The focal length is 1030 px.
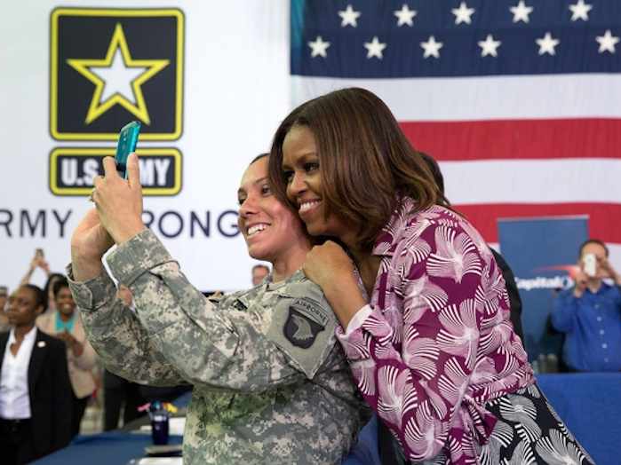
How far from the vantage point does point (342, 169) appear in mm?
1655

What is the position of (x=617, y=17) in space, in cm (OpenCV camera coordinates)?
(272, -191, 913)

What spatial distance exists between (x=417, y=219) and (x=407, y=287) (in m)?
0.12

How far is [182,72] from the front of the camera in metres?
9.53

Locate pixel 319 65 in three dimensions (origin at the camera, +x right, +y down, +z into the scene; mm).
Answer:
(80, -1506, 9297)

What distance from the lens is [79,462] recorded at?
3.14 m

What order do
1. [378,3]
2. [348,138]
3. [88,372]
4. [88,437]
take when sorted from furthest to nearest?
[378,3] → [88,372] → [88,437] → [348,138]

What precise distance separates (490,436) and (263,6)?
8396 millimetres

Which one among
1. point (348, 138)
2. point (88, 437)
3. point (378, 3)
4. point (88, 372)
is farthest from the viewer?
point (378, 3)

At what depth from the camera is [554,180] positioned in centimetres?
911

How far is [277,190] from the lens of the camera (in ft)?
5.93

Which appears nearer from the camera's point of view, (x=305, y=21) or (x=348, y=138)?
(x=348, y=138)

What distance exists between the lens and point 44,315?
8.00 meters

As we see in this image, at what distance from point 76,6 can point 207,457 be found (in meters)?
8.51

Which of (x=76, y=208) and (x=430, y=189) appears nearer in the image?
(x=430, y=189)

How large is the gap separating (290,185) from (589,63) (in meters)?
7.93

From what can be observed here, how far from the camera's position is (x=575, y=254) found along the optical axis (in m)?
8.84

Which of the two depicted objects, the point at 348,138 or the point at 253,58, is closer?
the point at 348,138

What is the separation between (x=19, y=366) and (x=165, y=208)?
11.3 ft

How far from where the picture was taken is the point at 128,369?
1853 millimetres

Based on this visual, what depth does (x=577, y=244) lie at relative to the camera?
891 cm

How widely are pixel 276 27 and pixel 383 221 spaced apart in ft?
26.7

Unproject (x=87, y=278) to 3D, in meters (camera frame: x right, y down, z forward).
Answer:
(-0.38, 0.08, 1.78)
